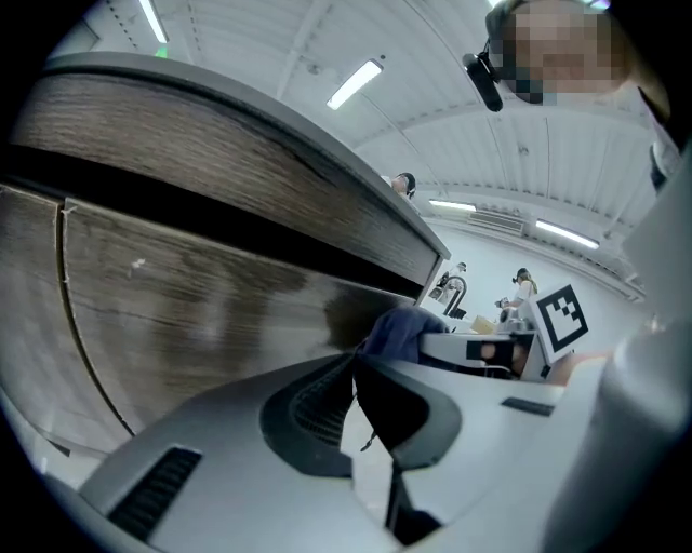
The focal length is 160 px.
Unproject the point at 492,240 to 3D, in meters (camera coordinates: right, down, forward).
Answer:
(3.489, -0.890, 3.191)

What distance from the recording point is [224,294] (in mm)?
96

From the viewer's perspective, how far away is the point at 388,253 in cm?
16.3

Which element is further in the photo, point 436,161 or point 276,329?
point 436,161

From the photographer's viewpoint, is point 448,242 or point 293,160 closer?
point 293,160

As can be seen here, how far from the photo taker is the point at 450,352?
0.488 ft

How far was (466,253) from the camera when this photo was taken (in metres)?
3.657

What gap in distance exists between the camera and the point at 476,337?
13.7 centimetres

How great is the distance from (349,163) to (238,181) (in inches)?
2.84

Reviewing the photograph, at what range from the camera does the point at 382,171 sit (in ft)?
12.305

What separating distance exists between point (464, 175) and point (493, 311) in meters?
2.910

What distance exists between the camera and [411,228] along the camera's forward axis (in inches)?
6.60

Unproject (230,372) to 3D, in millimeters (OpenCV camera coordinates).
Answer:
(-109, 88, 119)

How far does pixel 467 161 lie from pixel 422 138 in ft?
2.857

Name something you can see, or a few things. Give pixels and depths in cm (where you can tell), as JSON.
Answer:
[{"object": "cloth", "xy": [401, 329], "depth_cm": 16.3}, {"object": "door panel", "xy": [162, 313]}]

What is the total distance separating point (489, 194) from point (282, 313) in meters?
3.800

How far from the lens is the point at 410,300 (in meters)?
0.233

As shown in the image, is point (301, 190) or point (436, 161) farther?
point (436, 161)
